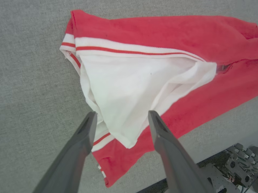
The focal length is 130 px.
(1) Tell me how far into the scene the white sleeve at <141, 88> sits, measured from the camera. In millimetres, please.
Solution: 156 mm.
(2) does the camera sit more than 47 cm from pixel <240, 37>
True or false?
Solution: False.
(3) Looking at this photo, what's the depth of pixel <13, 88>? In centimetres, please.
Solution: 14.1 cm.
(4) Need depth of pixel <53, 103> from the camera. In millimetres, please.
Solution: 152 mm.
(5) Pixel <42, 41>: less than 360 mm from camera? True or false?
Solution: True.
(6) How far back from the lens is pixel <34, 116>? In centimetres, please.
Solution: 14.8 cm.
